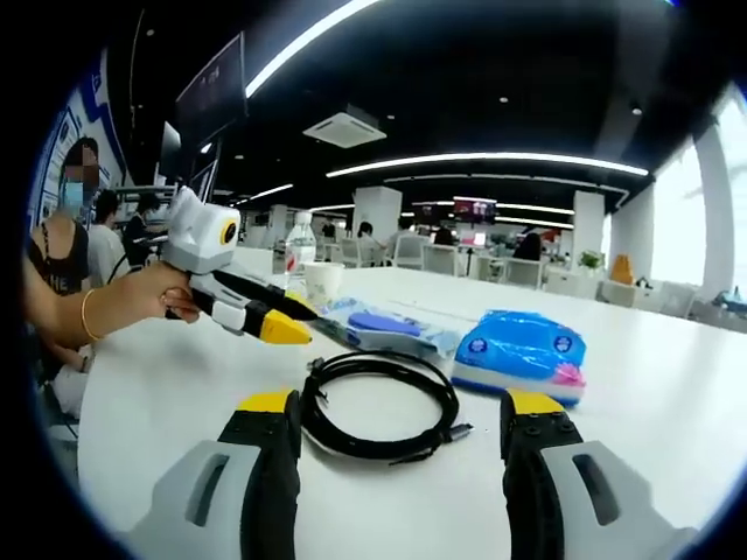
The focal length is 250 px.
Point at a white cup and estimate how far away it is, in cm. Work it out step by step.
Pixel: (322, 274)
Edge pixels: (306, 284), (339, 285)
Apparent size = √((339 - 306)² + (285 - 284)²) = 33 px
Real size ≈ 5.7 cm
Distance = focal length × real size / apparent size = 250 × 5.7 / 33 = 43.2 cm
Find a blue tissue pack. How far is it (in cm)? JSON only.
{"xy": [515, 349], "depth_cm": 20.7}
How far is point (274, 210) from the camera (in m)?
4.997
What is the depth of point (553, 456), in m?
0.048
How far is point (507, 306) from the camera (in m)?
0.577
